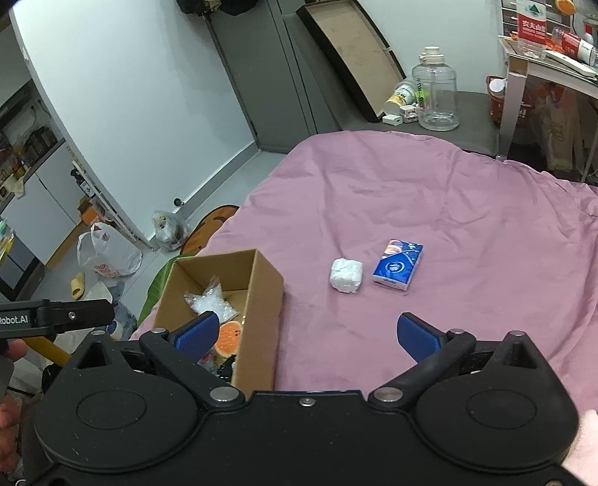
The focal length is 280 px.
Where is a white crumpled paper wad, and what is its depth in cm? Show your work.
Pixel: (347, 275)
Edges: (343, 293), (348, 259)
Apparent span = √((348 − 343)² + (293 − 259)²) = 34 px
Physical span ≈ 4.6 cm
Distance = focal length × physical span ÷ apparent span = 280 × 4.6 ÷ 34 = 37.9 cm
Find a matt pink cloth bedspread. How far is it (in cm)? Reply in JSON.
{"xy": [430, 209], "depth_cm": 42.7}
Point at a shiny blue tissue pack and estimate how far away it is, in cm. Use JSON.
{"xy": [397, 270], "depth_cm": 35.7}
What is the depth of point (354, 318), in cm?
34.8
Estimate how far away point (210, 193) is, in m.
1.508
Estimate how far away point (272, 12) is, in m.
0.895
